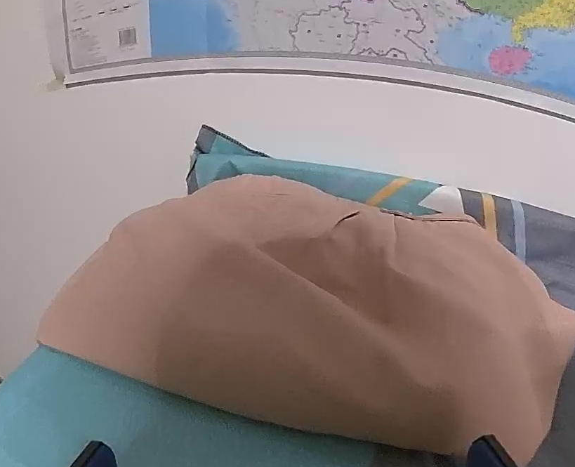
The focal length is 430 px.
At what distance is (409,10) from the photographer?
0.347 meters

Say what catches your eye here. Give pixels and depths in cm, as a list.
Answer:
- folded pinkish-brown garment (315, 322): 21.5 cm

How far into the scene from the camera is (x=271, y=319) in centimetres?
21.9

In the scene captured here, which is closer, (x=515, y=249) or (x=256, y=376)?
(x=256, y=376)

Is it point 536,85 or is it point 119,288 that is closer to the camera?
point 119,288

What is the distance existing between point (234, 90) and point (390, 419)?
368mm

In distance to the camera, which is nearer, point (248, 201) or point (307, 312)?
point (307, 312)

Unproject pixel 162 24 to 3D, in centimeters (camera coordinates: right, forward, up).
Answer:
(-13.6, 43.2, 24.1)

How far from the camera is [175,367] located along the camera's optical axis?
0.221 meters

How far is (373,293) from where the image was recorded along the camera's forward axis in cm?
24.8

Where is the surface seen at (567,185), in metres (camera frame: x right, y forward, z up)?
(0.267, 0.354, 0.060)

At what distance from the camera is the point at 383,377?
188mm

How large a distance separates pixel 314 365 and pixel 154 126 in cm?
39.3

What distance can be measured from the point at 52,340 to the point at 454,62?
15.59 inches

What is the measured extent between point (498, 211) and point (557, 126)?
0.105 m

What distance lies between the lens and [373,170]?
1.398 ft

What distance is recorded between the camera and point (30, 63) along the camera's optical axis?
1.689 ft

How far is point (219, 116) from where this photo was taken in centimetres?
46.1
